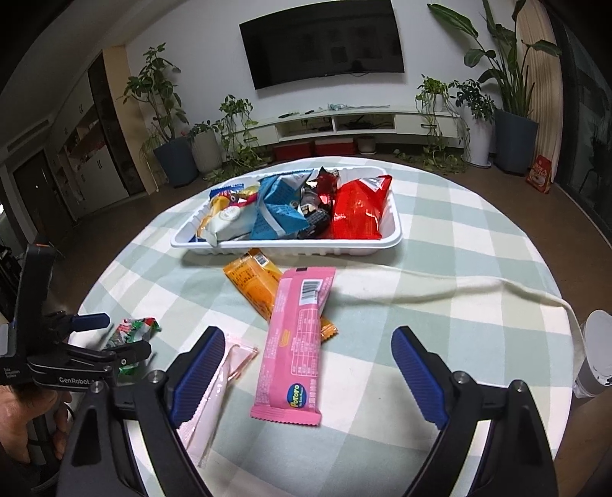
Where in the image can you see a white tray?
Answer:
column 344, row 245
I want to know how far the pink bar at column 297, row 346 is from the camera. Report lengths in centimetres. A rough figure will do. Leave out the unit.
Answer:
15
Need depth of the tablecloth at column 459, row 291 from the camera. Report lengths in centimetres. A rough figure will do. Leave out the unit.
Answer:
17
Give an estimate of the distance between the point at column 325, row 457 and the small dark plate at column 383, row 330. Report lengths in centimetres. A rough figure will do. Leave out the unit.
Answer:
Can't see any small dark plate
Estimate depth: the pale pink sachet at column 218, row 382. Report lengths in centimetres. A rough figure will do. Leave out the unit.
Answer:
15
